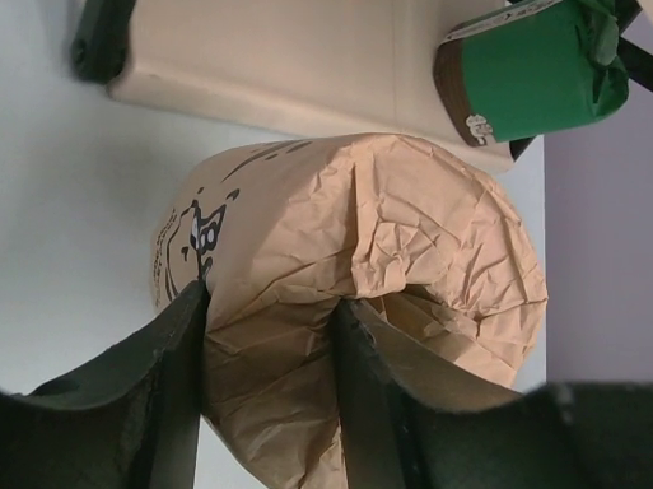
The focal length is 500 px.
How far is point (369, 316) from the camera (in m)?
0.111
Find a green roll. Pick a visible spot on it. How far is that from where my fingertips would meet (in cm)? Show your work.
Where the fingertips would meet: at (270, 292), depth ≈ 14.9 cm
Green roll: at (531, 69), depth ≈ 39.7 cm
Ahead = object depth - fingertip depth = 39.7 - 14.9 = 24.8 cm
Right of the fingertips ≈ 20.7 cm
Down from the fingertips ≈ -15.0 cm
Distance = sqrt(ahead^2 + right^2 + down^2) = sqrt(24.8^2 + 20.7^2 + (-15.0)^2) = 35.6 cm
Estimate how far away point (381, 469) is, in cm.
7.3
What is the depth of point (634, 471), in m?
0.030
